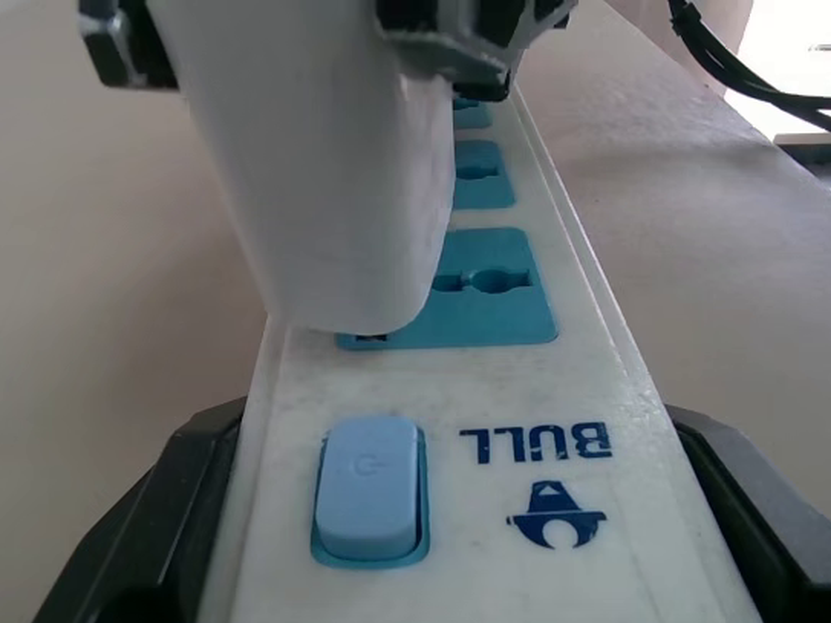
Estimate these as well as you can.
Prompt: If this photo were mirrored top-to-bottom, would the strip appear on the right or left of the blue switch?
Response: right

Prompt: Would pushing the strip to the left, as seen from the camera, move it toward the blue switch?
Response: yes

Prompt: Scrolling through this picture from its lower end, which of the charger or the strip do you come across first?
Response: the strip

